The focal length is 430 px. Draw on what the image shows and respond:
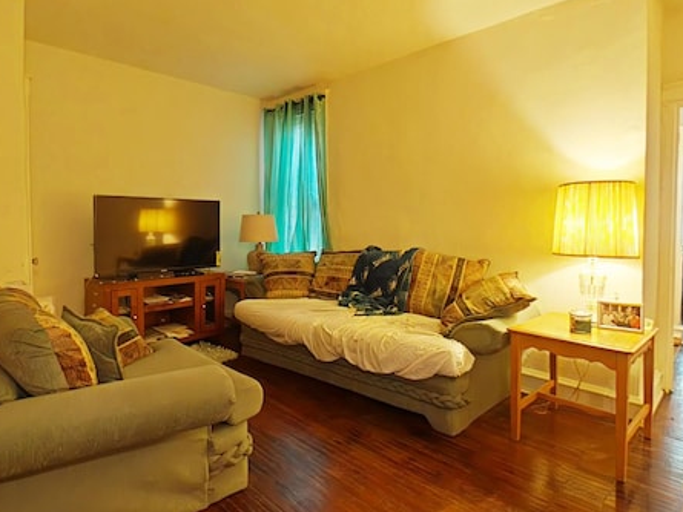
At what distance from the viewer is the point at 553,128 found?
289cm

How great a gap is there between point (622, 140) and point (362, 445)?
2.32m

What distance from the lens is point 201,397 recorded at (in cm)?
159

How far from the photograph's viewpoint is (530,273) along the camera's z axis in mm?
3091

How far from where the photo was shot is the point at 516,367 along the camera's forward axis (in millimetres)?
2390

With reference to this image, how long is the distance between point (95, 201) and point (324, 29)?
227cm

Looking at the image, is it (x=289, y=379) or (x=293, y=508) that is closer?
(x=293, y=508)

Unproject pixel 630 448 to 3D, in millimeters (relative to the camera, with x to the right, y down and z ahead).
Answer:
(1455, 968, 2330)

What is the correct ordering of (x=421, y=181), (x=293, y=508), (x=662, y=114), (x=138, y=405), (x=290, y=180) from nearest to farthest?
(x=138, y=405) → (x=293, y=508) → (x=662, y=114) → (x=421, y=181) → (x=290, y=180)

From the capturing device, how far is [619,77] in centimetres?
261

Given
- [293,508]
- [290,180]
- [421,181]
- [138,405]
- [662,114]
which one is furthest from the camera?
[290,180]

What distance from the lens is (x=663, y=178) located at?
9.51 feet

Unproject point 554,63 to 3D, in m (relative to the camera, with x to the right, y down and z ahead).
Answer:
(1.40, -1.28, 2.84)

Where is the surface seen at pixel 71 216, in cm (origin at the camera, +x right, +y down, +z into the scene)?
(-233, -34, 357)

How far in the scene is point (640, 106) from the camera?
254 cm

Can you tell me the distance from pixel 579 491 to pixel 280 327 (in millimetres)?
1913

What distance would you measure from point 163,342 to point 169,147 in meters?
2.41

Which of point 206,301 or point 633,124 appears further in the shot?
point 206,301

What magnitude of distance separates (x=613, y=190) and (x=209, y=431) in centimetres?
236

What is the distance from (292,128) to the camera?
15.0 ft

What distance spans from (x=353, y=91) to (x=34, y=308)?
3296 mm

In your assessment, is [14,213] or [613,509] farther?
[14,213]

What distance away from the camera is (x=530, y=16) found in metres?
2.91
